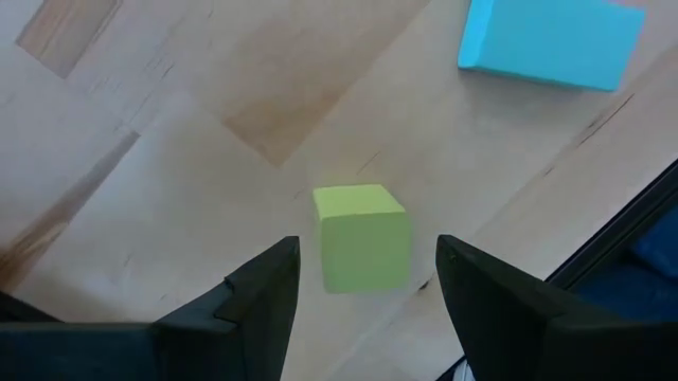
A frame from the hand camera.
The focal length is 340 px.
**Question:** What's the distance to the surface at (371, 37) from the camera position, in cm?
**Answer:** 12.6 cm

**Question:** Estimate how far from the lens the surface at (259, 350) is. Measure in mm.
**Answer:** 68 mm

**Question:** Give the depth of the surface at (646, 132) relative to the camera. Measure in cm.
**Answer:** 16.2 cm

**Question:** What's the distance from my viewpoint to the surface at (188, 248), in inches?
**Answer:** 5.6 in

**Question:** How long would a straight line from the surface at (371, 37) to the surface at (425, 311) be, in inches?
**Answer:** 5.2 in

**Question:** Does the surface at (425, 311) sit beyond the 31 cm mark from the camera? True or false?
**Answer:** false

